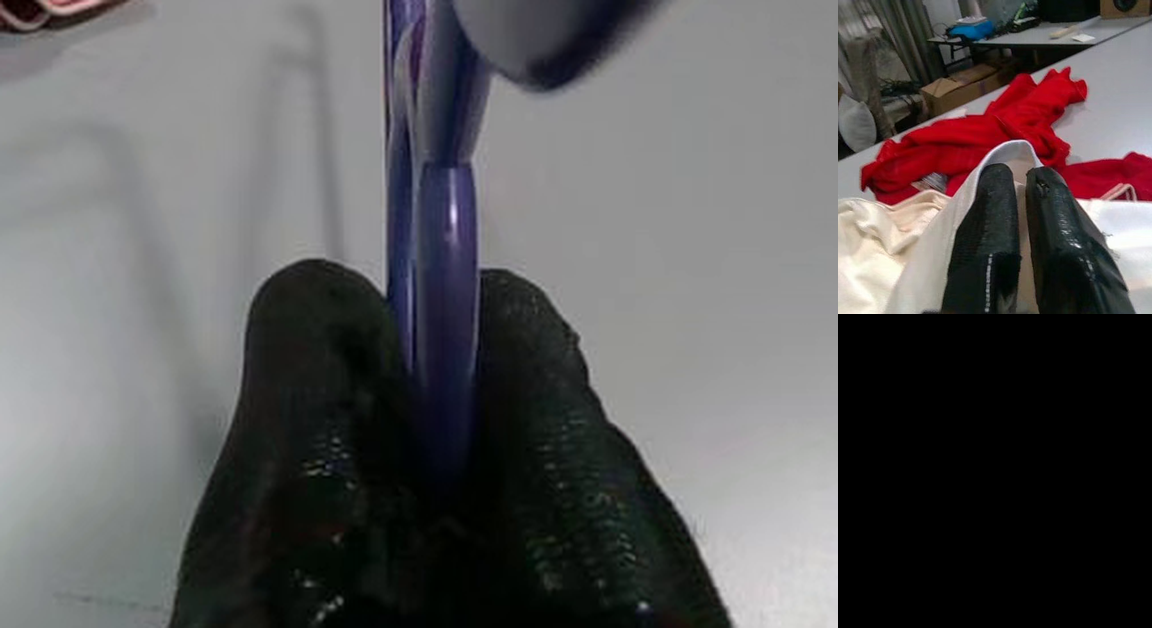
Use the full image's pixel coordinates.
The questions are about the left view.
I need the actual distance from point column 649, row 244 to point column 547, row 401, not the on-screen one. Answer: 20.8 cm.
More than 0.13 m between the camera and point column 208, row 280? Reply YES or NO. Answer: YES.
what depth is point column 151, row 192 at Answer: 23.9 cm.
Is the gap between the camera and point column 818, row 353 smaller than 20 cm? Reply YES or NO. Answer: NO.
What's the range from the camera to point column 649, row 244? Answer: 26.9 cm.
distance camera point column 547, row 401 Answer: 7.0 cm.
